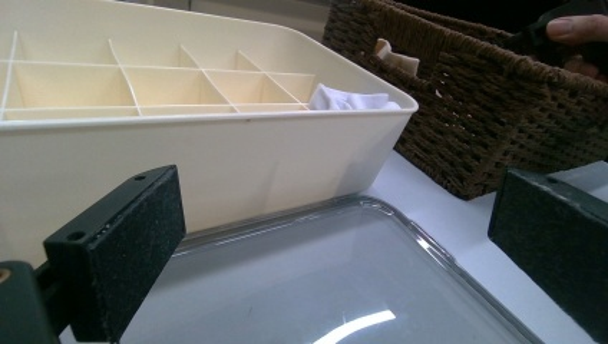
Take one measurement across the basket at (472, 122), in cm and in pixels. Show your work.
Real size ≈ 37.7 cm
Opposite edges: (323, 33), (580, 164)
Apparent size = √((580 − 323)² + (164 − 33)²) = 288 px
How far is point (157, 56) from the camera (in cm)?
28.0
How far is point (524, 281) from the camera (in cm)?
21.1
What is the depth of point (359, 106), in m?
0.235
